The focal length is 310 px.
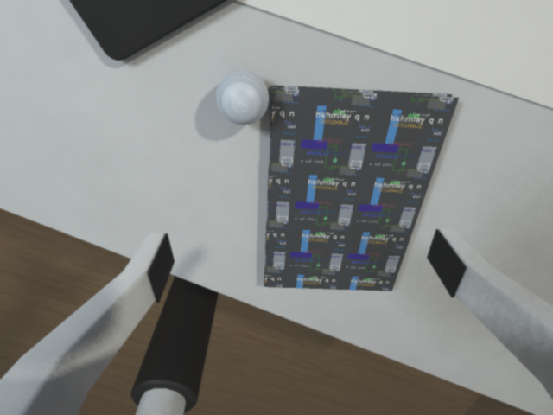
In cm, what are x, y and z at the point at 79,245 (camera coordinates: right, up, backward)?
(-68.1, -13.0, -108.6)

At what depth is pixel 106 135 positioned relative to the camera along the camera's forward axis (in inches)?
10.02

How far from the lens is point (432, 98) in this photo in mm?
229

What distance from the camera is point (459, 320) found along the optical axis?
1.241 ft

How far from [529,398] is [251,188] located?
543 mm

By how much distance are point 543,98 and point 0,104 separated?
1.366 ft

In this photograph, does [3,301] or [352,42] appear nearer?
[352,42]

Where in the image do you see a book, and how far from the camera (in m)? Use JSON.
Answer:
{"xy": [347, 182], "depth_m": 0.266}

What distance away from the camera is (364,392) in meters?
1.600

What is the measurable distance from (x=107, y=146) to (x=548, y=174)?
379 mm

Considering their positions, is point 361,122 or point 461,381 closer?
point 361,122

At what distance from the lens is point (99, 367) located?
0.275 ft

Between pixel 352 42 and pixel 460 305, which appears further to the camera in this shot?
pixel 460 305

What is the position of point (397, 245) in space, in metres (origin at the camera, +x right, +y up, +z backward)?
(0.116, -0.037, -0.303)

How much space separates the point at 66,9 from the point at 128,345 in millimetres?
1483

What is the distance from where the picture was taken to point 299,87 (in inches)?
9.24

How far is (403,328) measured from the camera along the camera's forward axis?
1.265ft

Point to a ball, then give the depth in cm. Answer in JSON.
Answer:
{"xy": [242, 97], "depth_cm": 20.4}

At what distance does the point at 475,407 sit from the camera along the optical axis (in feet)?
5.543
